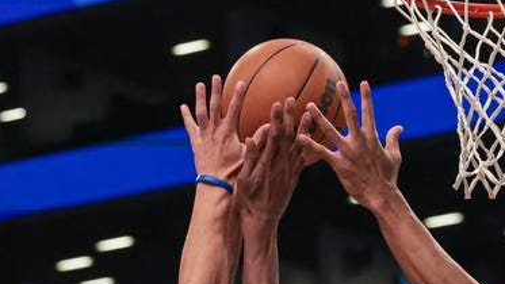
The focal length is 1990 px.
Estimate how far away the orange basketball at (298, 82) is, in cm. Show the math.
Opposite edges: (224, 80), (344, 80)
Physical size ≈ 32.4 cm
Size in pixels = 344 − 224 = 120 px
Distance = focal length × physical size / size in pixels = 1990 × 32.4 / 120 = 537.3 cm
